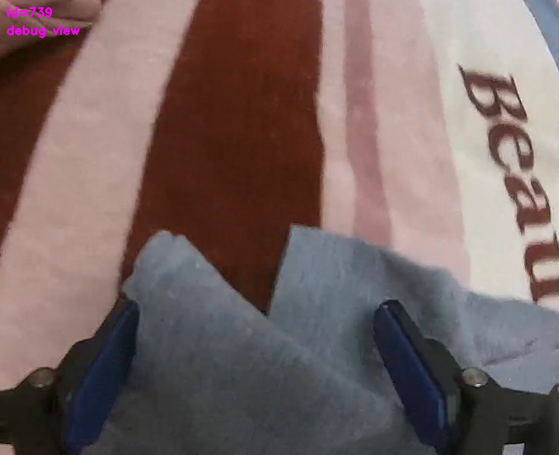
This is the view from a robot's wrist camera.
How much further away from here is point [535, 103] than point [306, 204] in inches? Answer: Roughly 1.9 inches.
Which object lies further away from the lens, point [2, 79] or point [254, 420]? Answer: It's point [2, 79].
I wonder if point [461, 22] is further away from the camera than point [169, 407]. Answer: yes
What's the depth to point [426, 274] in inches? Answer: 5.1 inches, roughly.
